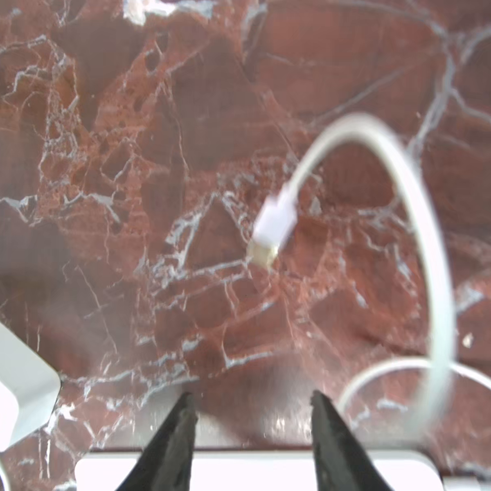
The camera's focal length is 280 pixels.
What's the grasp width for the plug at pixel <275, 222>? Use cm.
2 centimetres
